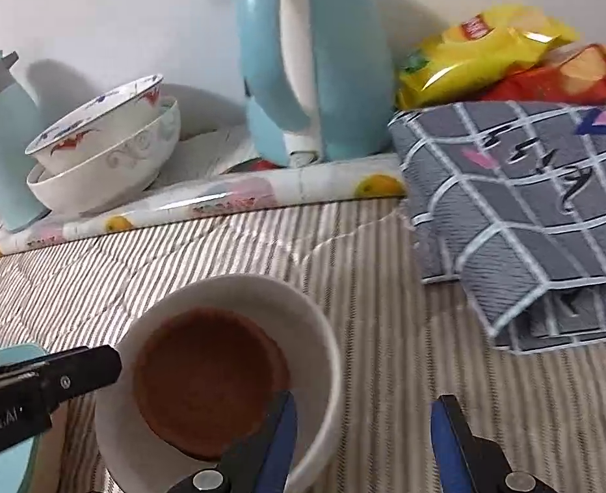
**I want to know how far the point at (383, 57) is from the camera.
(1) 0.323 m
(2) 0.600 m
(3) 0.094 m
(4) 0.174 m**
1

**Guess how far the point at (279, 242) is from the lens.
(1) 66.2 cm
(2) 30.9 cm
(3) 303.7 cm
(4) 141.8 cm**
2

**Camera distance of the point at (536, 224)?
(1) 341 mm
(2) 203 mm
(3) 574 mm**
2

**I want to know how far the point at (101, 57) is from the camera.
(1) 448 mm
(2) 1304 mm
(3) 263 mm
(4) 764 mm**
1

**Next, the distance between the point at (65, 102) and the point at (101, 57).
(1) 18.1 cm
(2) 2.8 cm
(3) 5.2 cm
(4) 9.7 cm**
4

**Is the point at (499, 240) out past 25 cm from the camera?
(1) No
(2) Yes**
1

